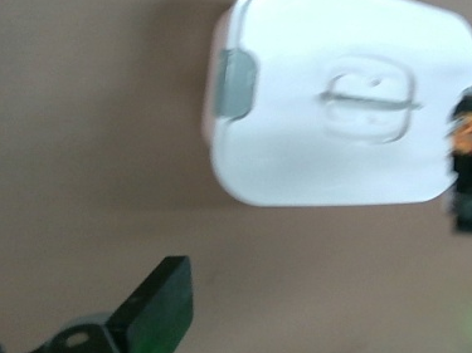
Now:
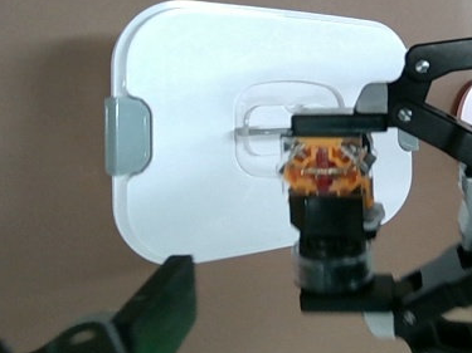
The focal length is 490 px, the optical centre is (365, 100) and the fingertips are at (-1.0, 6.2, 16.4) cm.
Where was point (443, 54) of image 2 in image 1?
out of view
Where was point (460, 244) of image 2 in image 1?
out of view
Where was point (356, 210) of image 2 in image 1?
out of view
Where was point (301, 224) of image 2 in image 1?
[460, 172]
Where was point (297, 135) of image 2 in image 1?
[466, 110]
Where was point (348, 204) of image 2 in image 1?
out of view
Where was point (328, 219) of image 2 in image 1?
out of view
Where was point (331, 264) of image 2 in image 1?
out of view
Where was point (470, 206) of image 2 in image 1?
out of view
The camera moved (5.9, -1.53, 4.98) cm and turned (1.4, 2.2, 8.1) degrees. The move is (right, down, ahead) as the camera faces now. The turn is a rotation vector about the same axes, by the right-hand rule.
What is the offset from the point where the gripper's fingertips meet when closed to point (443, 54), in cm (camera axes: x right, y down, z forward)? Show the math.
Match in image 1: out of view, so can't triangulate
Depth ≈ 17.0 cm
Right of the camera = (x − centre x) × depth / focal length = (443 − 365) × 17.0 / 490 = 2.7 cm
Down from the camera = (y − centre y) × depth / focal length = (54 − 100) × 17.0 / 490 = -1.6 cm
Offset = (right, down, depth) − fingertips = (2.7, -1.6, 17.0) − (-1.0, 6.2, 16.4) = (3.7, -7.8, 0.6) cm
Is that point where the fingertips would close? no
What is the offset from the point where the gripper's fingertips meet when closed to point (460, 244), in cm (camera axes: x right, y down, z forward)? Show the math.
Match in image 1: out of view, so can't triangulate
Depth ≈ 17.7 cm
Right of the camera = (x − centre x) × depth / focal length = (460 − 365) × 17.7 / 490 = 3.4 cm
Down from the camera = (y − centre y) × depth / focal length = (244 − 100) × 17.7 / 490 = 5.2 cm
Offset = (right, down, depth) − fingertips = (3.4, 5.2, 17.7) − (-1.0, 6.2, 16.4) = (4.4, -1.0, 1.3) cm
Is that point where the fingertips would close? maybe
